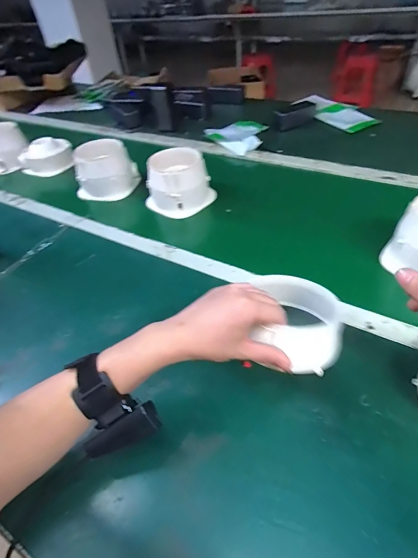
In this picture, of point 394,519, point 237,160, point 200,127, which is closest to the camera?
point 394,519

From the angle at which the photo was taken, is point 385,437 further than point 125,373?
Yes

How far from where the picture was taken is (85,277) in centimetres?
58.1

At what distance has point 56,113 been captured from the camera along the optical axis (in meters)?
1.250

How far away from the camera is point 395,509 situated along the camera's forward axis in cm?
29.7

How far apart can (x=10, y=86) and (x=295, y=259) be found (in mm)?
1167

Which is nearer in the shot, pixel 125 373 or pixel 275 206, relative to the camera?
pixel 125 373

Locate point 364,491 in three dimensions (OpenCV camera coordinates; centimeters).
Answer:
(14.9, 20.3, 30.9)

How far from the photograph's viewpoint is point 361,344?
16.65 inches

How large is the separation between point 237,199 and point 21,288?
1.491 ft

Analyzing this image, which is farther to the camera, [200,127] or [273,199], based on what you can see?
[200,127]

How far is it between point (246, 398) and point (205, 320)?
0.464ft

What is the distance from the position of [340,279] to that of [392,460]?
0.435 meters

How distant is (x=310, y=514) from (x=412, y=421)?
0.507ft

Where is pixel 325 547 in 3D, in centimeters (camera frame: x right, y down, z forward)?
(10.3, 23.7, 28.6)

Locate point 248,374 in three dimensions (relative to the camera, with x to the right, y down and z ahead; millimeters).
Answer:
(50, 122, 412)

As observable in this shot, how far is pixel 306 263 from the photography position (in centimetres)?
73.5

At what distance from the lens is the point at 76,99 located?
1281 millimetres

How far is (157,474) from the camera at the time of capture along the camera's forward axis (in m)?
0.338

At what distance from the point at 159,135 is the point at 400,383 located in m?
0.913

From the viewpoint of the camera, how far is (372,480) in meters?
0.315

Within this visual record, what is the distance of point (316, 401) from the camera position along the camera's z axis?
37.8 cm

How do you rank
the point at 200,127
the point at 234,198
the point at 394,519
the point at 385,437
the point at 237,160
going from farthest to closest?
the point at 200,127
the point at 237,160
the point at 234,198
the point at 385,437
the point at 394,519
